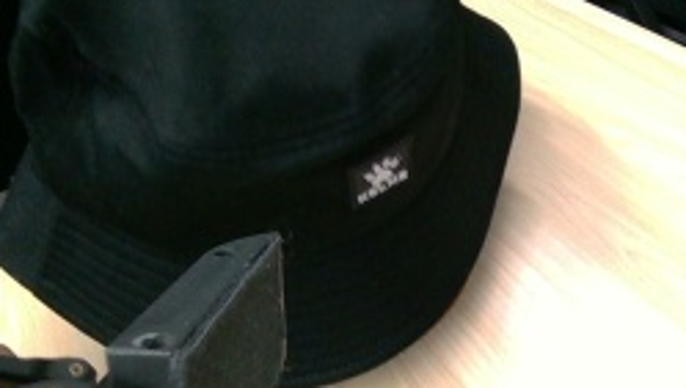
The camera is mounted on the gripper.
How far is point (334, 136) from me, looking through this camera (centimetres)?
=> I'd say 21 cm.
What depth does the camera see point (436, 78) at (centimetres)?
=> I'd estimate 23 cm.
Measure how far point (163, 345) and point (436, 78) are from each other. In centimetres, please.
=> I get 18 cm.
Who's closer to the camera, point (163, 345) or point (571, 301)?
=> Point (163, 345) is closest.
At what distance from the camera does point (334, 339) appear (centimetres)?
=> Depth: 29 cm.
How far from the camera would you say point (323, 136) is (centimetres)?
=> It's 21 cm away.
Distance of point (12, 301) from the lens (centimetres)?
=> Depth: 47 cm.
